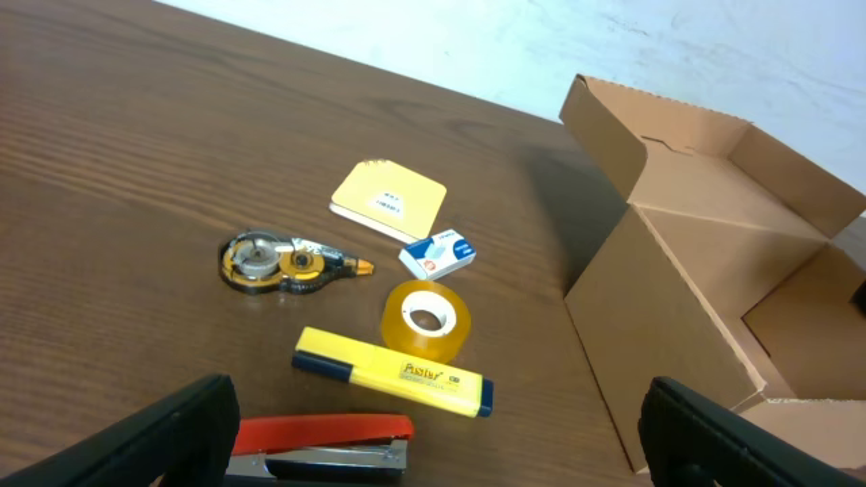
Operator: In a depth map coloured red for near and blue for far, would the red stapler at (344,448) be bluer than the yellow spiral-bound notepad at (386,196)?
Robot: no
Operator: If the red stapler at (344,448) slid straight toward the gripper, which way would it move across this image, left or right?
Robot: right
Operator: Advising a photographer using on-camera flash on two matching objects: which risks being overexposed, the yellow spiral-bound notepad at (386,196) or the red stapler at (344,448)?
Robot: the red stapler
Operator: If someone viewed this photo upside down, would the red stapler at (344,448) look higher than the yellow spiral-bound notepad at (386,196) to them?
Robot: yes
